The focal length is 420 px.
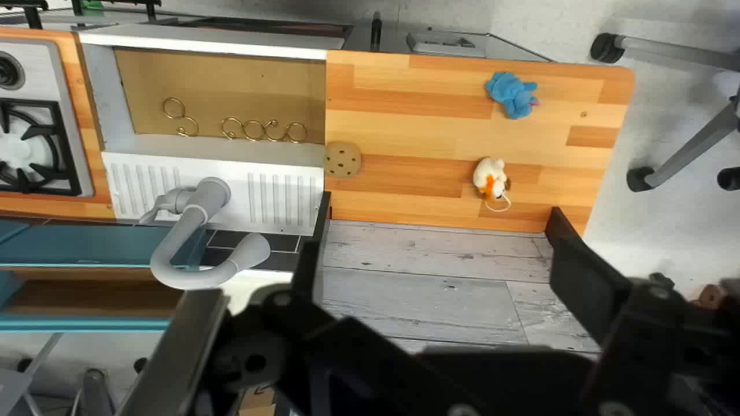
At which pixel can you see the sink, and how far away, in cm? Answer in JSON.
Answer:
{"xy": [231, 83], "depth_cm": 66.4}

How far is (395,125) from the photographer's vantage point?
0.58m

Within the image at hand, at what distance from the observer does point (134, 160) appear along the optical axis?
2.069ft

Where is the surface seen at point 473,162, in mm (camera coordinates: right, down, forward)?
(145, -65, 593)

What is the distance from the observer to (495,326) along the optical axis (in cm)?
47.0

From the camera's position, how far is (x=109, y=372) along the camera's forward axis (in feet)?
4.84

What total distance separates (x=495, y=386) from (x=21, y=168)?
29.44 inches

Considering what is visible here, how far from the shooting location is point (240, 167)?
2.054 feet

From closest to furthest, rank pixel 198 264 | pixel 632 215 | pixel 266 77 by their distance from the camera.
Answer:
1. pixel 198 264
2. pixel 266 77
3. pixel 632 215

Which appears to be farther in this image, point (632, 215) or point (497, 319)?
point (632, 215)

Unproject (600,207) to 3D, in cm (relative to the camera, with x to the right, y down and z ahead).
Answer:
(66.7, -0.2, 122.5)

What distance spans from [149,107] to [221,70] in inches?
5.64

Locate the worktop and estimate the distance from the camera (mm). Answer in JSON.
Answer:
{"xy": [416, 127], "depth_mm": 579}

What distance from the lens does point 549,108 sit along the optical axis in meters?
0.55

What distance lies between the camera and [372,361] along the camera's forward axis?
0.274ft

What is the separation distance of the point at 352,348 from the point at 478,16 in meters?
1.09

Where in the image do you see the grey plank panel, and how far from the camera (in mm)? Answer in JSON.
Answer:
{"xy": [416, 295], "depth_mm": 508}

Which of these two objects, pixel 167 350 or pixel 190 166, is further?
pixel 190 166

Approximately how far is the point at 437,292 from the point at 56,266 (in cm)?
46.0

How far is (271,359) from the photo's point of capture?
0.11 m
